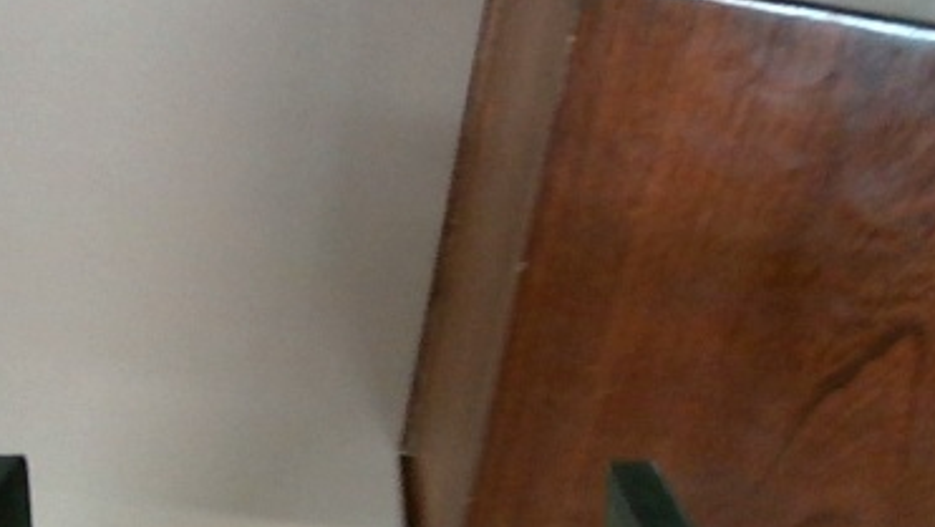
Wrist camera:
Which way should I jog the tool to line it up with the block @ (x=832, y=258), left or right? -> Looks like right.
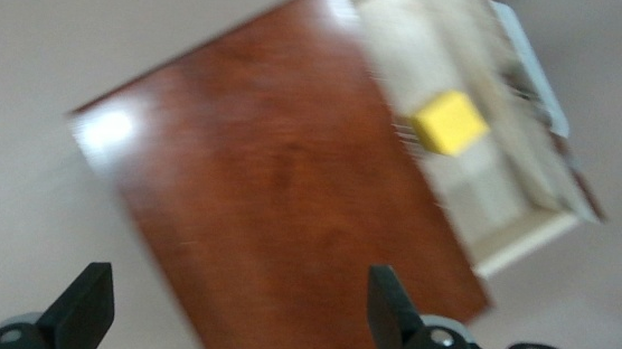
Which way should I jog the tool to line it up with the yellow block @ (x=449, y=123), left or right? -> Looks like right.
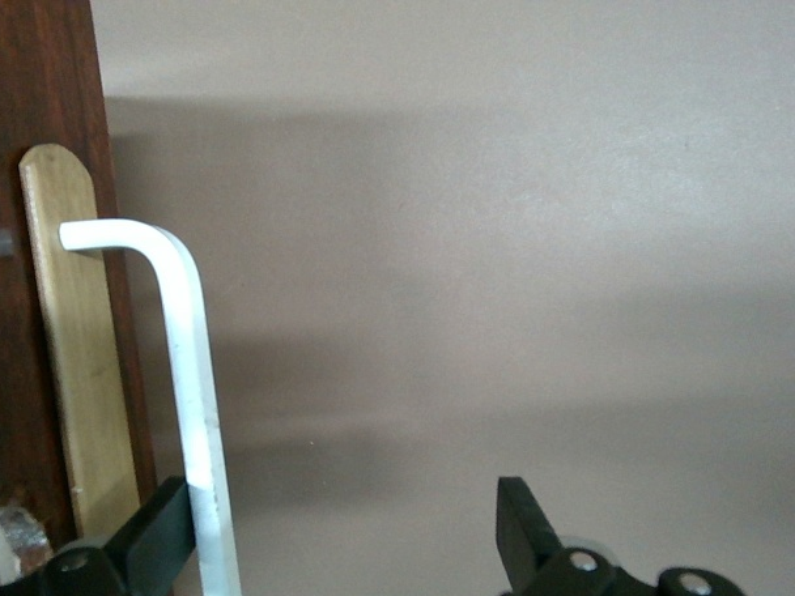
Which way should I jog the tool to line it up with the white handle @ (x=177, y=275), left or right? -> Looks like left.
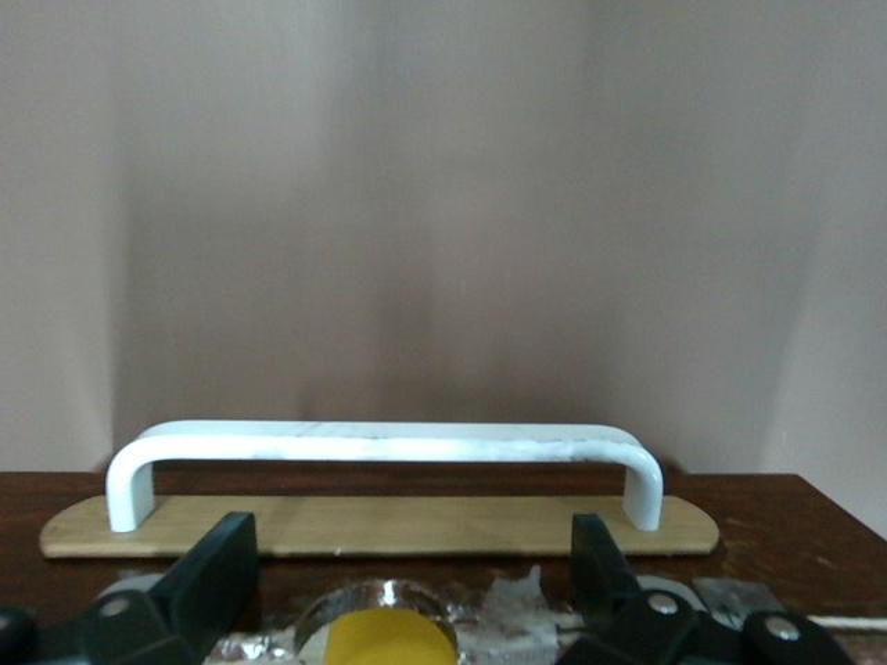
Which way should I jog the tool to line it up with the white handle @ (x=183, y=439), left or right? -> Looks like left.
